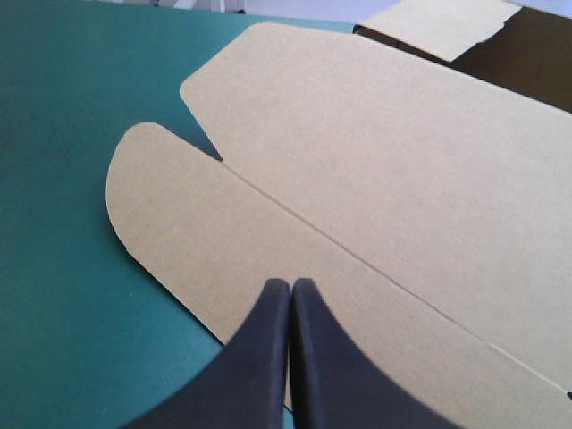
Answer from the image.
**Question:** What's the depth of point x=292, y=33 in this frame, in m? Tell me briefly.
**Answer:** The camera sees point x=292, y=33 at a depth of 0.421 m.

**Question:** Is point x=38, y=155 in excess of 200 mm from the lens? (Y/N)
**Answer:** Y

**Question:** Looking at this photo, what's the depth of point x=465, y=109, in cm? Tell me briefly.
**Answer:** Point x=465, y=109 is at a depth of 34.0 cm.

